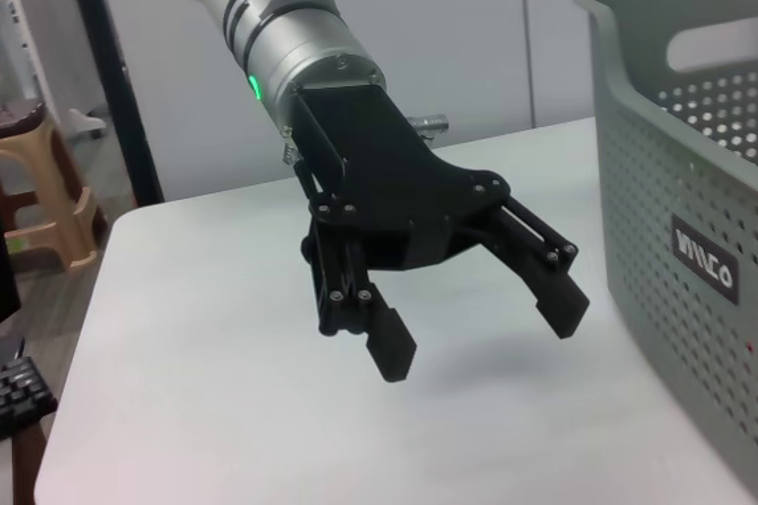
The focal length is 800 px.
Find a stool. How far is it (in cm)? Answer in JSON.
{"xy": [17, 130], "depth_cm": 213.7}
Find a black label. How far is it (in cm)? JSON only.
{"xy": [714, 265], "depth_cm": 34.0}
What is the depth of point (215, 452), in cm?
43.6
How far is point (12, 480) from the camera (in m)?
0.739
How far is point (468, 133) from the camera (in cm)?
81.9
